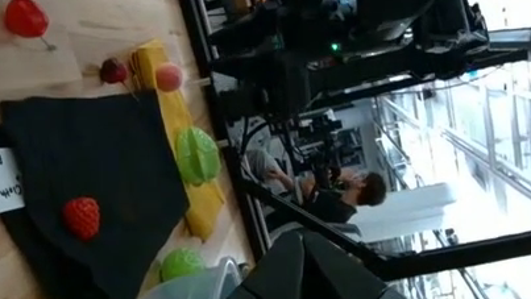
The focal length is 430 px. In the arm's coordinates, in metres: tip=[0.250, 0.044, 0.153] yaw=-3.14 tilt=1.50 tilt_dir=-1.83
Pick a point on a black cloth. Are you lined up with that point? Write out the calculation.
Black cloth: at (88, 144)
Going straight down, the gripper lands: left of the image
Offset right in the image ≈ 0.045 m
Offset up in the image ≈ 0.206 m
Image right, in the arm's axes = (cos(yaw), sin(yaw)) = (cos(-3.14), sin(-3.14)) = (-1.000, -0.002)
Image up, in the arm's axes = (-sin(yaw), cos(yaw)) = (0.002, -1.000)
Move = offset right · image right + offset up · image up = 0.045 · (-1.000, -0.002) + 0.206 · (0.002, -1.000) = (-0.045, -0.206) m
Target = tip + move = (0.250, 0.044) + (-0.045, -0.206) = (0.205, -0.162) m
Distance to move = √((-0.045)² + (-0.206)²) = 0.211 m
Lined up (within 0.02 m)? 0.211 ≥ 0.02, so no
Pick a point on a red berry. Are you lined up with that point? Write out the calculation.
Red berry: at (79, 208)
Going straight down, the gripper lands: left of the image
Offset right in the image ≈ 0.059 m
Offset up in the image ≈ 0.141 m
Image right, in the arm's axes = (cos(yaw), sin(yaw)) = (cos(-3.14), sin(-3.14)) = (-1.000, -0.002)
Image up, in the arm's axes = (-sin(yaw), cos(yaw)) = (0.002, -1.000)
Move = offset right · image right + offset up · image up = 0.059 · (-1.000, -0.002) + 0.141 · (0.002, -1.000) = (-0.059, -0.141) m
Target = tip + move = (0.250, 0.044) + (-0.059, -0.141) = (0.191, -0.097) m
Distance to move = √((-0.059)² + (-0.141)²) = 0.153 m
Lined up (within 0.02 m)? 0.153 ≥ 0.02, so no
